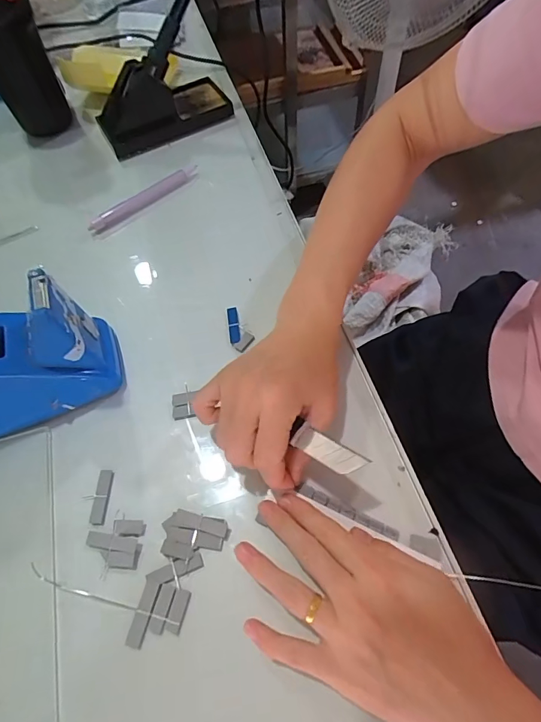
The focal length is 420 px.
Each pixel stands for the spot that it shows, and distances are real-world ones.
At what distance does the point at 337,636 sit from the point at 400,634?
0.037 meters

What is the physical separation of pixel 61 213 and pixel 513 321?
1.625ft

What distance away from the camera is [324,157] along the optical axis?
60.10 inches

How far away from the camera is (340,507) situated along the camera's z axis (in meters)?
0.300

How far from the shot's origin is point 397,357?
505mm

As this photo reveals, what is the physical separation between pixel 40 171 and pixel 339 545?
527mm

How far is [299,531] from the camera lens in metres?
0.278

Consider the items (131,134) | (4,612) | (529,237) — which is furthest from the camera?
(529,237)

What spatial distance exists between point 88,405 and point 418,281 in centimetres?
77.5

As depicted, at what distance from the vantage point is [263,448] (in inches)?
10.56

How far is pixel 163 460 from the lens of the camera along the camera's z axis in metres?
0.331

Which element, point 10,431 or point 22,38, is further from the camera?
point 22,38

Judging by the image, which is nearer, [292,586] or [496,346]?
[292,586]

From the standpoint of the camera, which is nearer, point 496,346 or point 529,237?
point 496,346

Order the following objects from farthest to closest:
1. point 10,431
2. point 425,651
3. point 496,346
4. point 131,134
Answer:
point 131,134, point 496,346, point 10,431, point 425,651

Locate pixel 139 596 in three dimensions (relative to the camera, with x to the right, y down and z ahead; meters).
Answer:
(-0.088, 0.158, 0.280)

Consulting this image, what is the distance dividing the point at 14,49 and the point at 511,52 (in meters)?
0.484

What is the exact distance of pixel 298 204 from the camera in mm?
1662

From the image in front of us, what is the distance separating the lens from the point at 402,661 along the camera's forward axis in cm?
22.0

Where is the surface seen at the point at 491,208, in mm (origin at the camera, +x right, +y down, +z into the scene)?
(832, -573, 1566)

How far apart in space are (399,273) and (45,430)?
774 millimetres

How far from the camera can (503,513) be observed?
397 millimetres

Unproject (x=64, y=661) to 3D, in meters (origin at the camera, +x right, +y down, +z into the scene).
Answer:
(-0.132, 0.193, 0.267)
